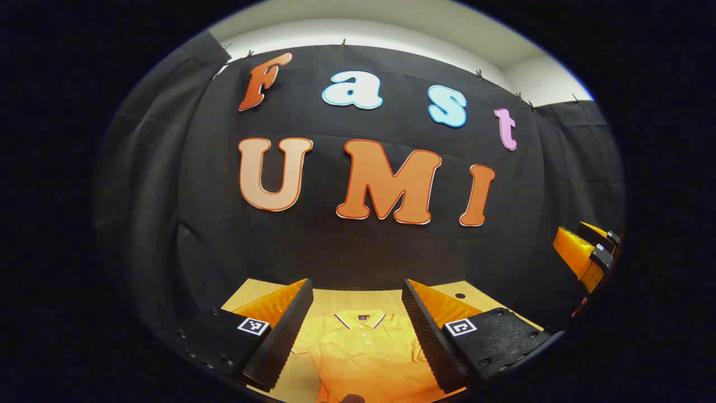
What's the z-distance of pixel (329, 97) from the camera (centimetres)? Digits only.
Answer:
57.2
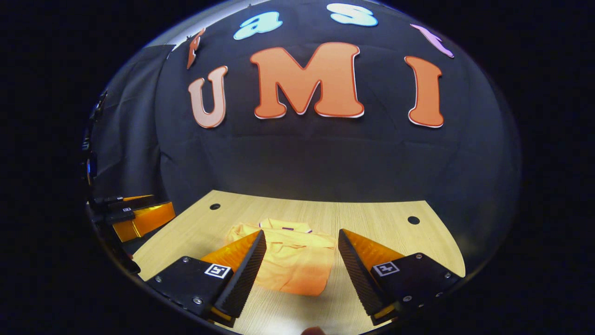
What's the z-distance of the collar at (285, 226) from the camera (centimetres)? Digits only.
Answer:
45.8
